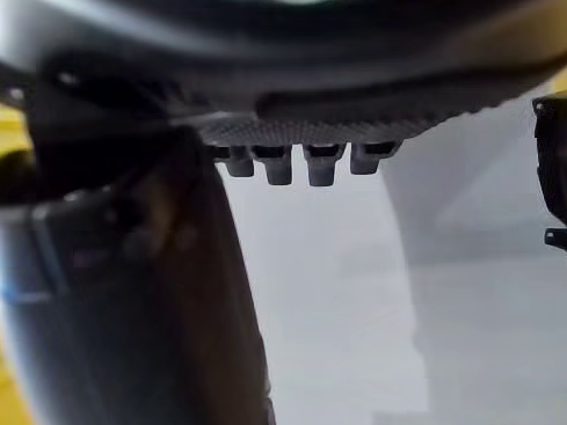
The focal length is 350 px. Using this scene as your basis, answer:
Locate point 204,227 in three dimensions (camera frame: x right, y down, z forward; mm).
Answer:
(-14, 3, 64)

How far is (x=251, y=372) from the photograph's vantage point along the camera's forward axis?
7.6cm

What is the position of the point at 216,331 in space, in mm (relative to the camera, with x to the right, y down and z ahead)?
(-12, 22, 64)

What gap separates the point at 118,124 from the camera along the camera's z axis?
5.9cm

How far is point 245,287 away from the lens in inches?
3.05

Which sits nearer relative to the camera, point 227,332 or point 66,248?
point 66,248

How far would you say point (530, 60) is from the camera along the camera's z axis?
2.49 inches

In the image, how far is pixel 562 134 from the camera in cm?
22.6

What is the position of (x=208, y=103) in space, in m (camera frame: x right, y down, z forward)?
(-0.013, -0.019, 0.062)

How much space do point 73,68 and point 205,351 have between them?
0.052 m

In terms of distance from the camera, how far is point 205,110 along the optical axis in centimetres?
6.4

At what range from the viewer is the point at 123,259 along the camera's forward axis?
0.049 metres

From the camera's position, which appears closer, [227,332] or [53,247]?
[53,247]

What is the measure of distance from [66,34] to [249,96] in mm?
29

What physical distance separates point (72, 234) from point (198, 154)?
28mm

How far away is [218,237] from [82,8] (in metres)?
0.042

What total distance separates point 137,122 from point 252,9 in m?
0.026

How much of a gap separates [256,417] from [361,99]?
72mm

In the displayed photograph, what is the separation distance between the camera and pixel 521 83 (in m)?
0.066

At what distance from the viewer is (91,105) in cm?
5.7
